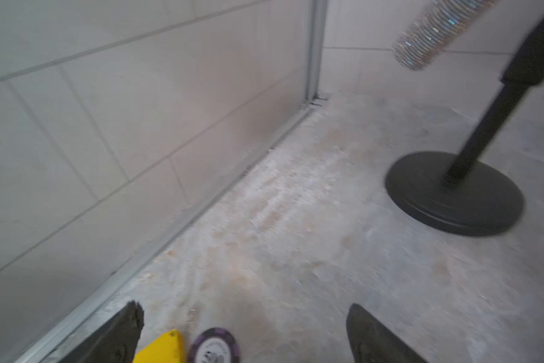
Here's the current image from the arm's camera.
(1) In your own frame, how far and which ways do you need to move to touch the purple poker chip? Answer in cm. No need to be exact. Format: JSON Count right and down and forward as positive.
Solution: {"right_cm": -2, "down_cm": 9, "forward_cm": 3}
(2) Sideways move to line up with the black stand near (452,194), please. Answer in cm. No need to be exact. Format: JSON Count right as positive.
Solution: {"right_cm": 22}
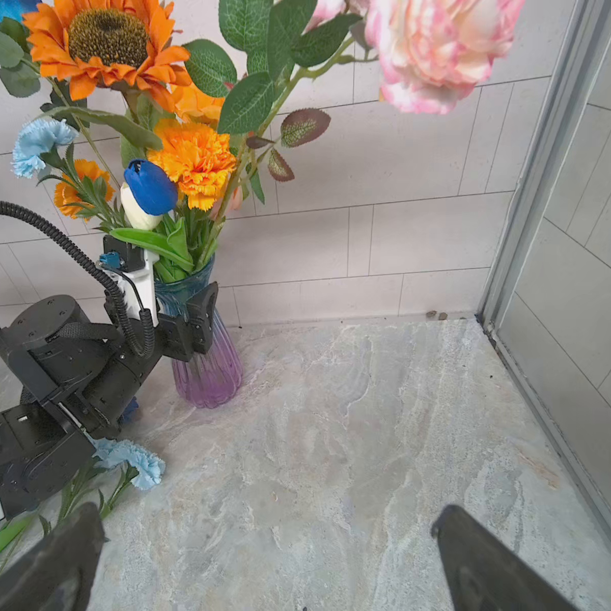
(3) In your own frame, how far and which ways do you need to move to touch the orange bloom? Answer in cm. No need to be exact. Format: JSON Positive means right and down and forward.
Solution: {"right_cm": -7, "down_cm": -7, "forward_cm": 27}
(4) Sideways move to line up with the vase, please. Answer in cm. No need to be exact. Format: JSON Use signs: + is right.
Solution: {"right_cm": -9}
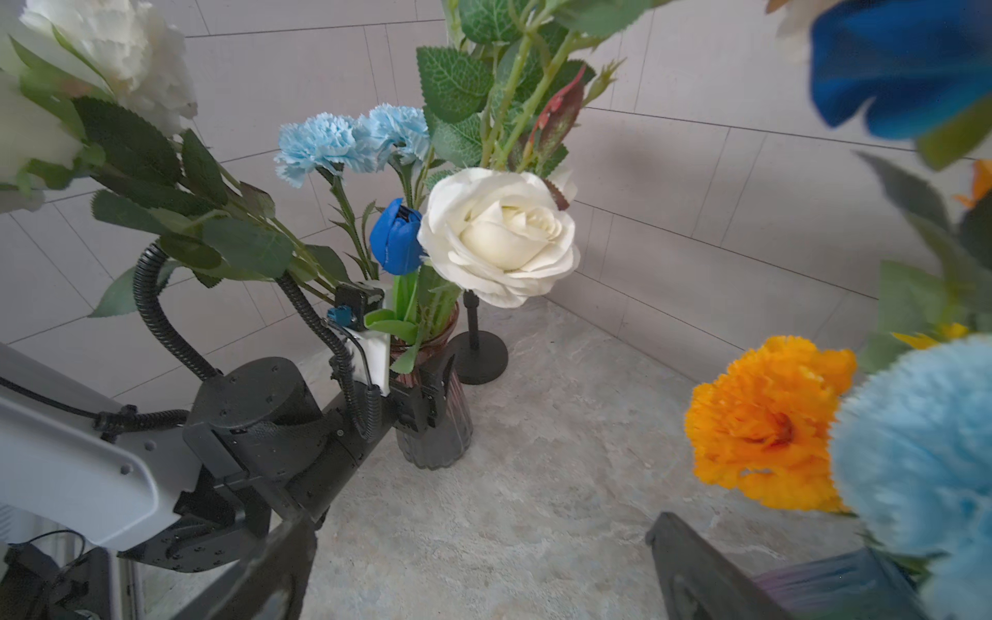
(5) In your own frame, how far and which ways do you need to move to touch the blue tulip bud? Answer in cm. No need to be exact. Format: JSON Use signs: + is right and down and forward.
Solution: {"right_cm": -5, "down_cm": -4, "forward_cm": 14}
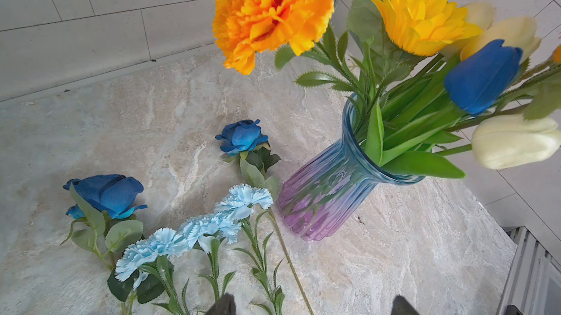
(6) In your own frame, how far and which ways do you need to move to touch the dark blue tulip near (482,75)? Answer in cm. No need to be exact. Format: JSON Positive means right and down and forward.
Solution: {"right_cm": 11, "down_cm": -6, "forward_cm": 10}
